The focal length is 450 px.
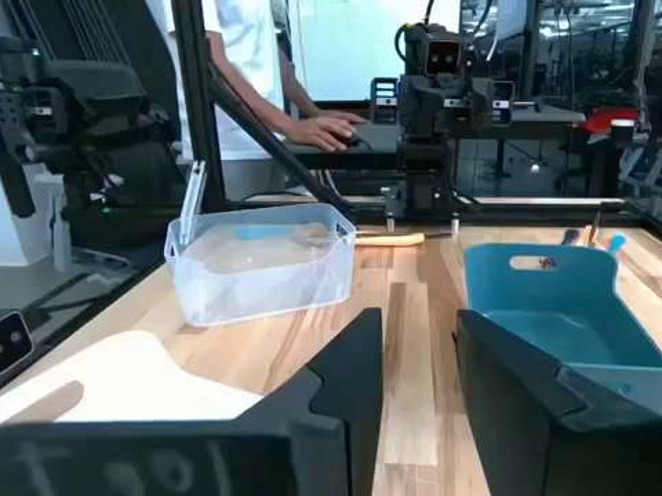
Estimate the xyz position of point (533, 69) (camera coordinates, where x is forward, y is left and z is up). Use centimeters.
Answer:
(132.5, -62.7, 55.6)

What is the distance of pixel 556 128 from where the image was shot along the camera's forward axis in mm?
1022

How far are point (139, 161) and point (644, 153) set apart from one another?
10.452 ft

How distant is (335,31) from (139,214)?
256.2 cm

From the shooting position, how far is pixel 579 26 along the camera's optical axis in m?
2.943

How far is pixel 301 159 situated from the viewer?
1153mm

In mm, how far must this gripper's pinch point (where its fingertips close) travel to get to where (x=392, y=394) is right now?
273

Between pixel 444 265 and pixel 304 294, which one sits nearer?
pixel 304 294

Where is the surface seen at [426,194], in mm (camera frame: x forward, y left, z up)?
(731, -160, 88)

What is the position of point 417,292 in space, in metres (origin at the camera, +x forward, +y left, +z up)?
(0.520, -0.102, -0.053)

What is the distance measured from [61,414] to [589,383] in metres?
0.414

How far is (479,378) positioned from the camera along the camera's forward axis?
8.4 cm

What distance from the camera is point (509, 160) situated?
11.199 feet

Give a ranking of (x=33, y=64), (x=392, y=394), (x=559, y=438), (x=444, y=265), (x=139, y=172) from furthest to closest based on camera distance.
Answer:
(x=139, y=172), (x=33, y=64), (x=444, y=265), (x=392, y=394), (x=559, y=438)

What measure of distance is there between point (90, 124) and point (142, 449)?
846 millimetres

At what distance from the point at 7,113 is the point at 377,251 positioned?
1.779 ft

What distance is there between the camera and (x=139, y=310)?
515 millimetres

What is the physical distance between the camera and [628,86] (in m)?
2.580

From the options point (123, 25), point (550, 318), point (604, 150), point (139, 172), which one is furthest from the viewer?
point (123, 25)

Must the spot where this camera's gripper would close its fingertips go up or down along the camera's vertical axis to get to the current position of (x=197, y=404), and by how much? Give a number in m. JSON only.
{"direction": "down", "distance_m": 0.104}

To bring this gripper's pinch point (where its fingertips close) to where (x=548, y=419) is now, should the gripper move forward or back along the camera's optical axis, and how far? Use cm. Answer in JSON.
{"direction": "back", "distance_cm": 5.0}

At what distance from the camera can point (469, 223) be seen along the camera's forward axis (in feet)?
2.392

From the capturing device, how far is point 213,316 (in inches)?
18.79

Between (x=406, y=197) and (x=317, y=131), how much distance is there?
0.443 metres

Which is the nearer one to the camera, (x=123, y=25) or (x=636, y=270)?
(x=636, y=270)

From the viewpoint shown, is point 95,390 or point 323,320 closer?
point 95,390

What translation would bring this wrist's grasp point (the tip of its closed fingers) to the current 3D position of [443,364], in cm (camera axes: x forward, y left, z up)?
(28.3, -7.7, -8.5)
